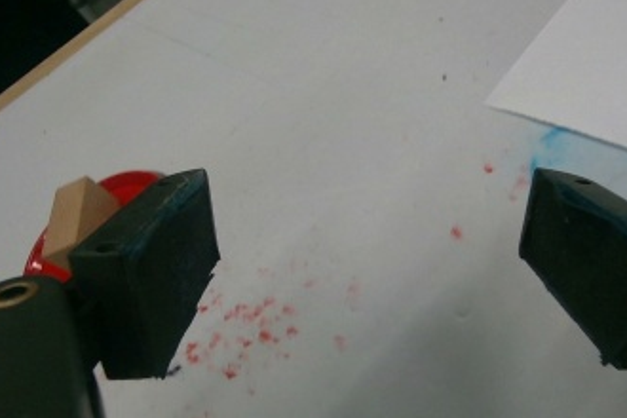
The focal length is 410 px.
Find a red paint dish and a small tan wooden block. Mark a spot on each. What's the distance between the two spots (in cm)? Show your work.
Red paint dish: pixel (124, 185), depth ≈ 19.4 cm
Small tan wooden block: pixel (86, 206), depth ≈ 15.8 cm
Difference in the image plane ≈ 1.2 cm
Depth difference = 19.4 − 15.8 = 3.6 cm
Distance = √(difference in the image plane² + depth difference²) = √(1.2² + 3.6²) = 3.8 cm
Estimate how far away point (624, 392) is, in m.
0.10
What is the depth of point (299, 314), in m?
0.14
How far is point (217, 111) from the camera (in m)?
0.23
